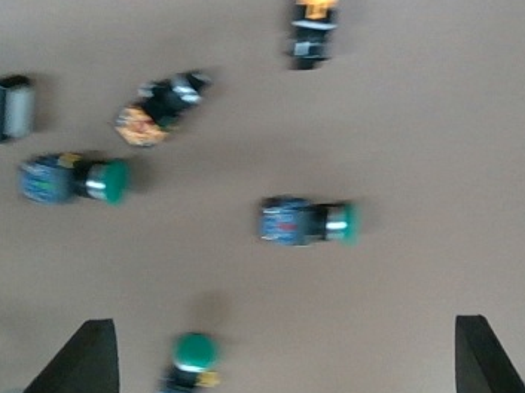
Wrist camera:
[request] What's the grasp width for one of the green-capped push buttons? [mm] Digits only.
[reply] 39
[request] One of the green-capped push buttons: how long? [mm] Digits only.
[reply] 85
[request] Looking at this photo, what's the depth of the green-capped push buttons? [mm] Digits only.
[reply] 491
